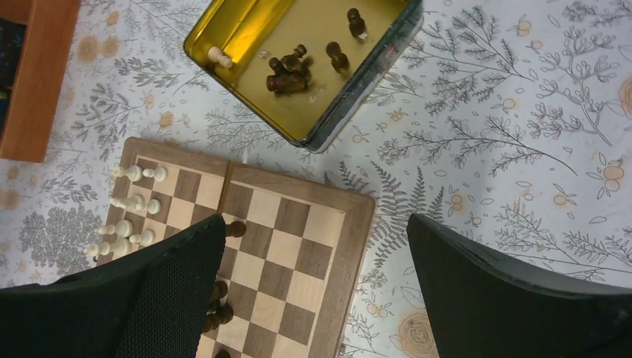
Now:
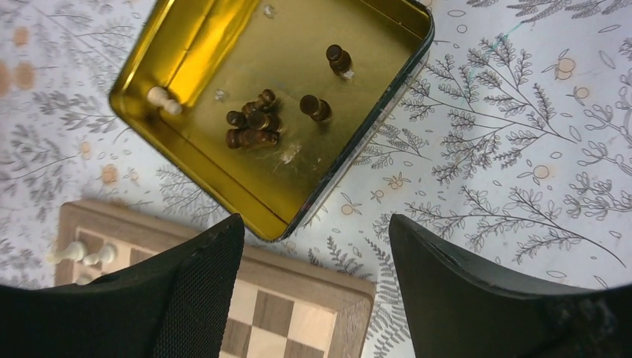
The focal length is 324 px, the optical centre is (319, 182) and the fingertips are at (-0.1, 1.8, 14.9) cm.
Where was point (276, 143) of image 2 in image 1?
[304, 87]
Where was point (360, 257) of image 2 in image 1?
[366, 177]
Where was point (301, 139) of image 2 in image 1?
[324, 85]
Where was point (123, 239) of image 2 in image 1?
[174, 163]
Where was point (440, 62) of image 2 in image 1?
[431, 26]
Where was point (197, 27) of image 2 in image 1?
[251, 5]
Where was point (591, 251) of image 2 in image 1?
[550, 164]
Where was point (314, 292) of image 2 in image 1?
[327, 197]
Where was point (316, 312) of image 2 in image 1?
[328, 213]
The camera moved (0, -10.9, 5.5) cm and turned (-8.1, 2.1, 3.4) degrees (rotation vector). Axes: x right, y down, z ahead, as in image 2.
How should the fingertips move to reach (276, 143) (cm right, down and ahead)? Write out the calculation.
Same point in image 1: (304, 87)
Lens distortion: small
Corrected for the turn = (304, 87) rotated by (8.1, -2.1, -3.4) degrees = (284, 36)
Disparity in y = 36 − 143 = -107 px
Pixels from centre = 36 − 182 = -146 px
Depth = (focal length × move down − pixels from centre × move ahead) ÷ disparity = (324 × (-10.9) − (-146) × 5.5) ÷ (-107) = (-3531.6 − (-803)) ÷ (-107) = -2728.6 ÷ (-107) = 25.5 cm
Right of the camera = (x − centre x) × depth ÷ focal length = (276 − 319) × 25.5 ÷ 324 = -3.4 cm
Down from the camera = (y − centre y) × depth ÷ focal length = (143 − 182) × 25.5 ÷ 324 = -3.1 cm
Offset = (right, down, depth) − fingertips = (-3.4, -3.1, 25.5) − (-0.1, 1.8, 14.9) = (-3.3, -4.9, 10.6) cm
Between the fingers? no
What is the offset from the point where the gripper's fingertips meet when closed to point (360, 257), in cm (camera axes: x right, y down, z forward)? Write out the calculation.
Same point in image 1: (366, 177)
Lens distortion: small
Corrected for the turn = (366, 177) rotated by (8.1, -2.1, -3.4) degrees = (353, 128)
Disparity in y = 128 − 257 = -129 px
Pixels from centre = 128 − 182 = -54 px
Depth = (focal length × move down − pixels from centre × move ahead) ÷ disparity = (324 × (-10.9) − (-54) × 5.5) ÷ (-129) = (-3531.6 − (-297)) ÷ (-129) = -3234.6 ÷ (-129) = 25.1 cm
Right of the camera = (x − centre x) × depth ÷ focal length = (360 − 319) × 25.1 ÷ 324 = 3.2 cm
Down from the camera = (y − centre y) × depth ÷ focal length = (257 − 182) × 25.1 ÷ 324 = 5.8 cm
Offset = (right, down, depth) − fingertips = (3.2, 5.8, 25.1) − (-0.1, 1.8, 14.9) = (3.3, 4.0, 10.2) cm
Between the fingers? no
